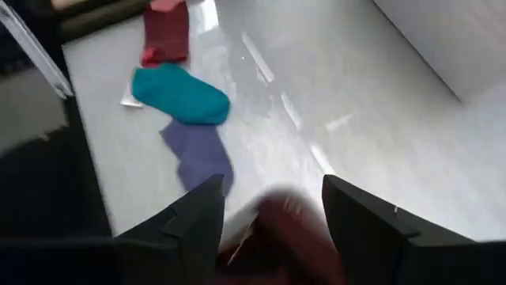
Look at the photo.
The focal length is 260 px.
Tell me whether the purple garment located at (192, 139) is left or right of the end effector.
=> Left
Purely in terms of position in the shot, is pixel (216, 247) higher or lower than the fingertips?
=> Lower
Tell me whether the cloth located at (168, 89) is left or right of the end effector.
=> Left
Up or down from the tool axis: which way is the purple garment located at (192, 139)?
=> Down
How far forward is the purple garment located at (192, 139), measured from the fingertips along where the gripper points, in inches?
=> 10.9 in
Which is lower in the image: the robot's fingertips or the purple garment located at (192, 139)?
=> The robot's fingertips
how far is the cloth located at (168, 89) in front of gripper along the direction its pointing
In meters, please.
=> 0.324 m
